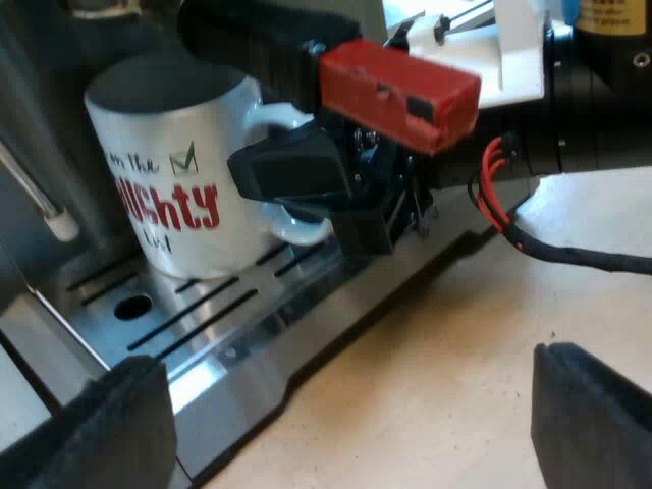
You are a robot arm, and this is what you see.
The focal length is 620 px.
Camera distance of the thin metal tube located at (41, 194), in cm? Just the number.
31.5
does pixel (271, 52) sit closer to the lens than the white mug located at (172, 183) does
Yes
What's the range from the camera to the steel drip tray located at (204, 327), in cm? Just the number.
30.2
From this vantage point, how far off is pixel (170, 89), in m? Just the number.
0.285
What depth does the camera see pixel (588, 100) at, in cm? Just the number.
23.1
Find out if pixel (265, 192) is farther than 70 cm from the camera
No
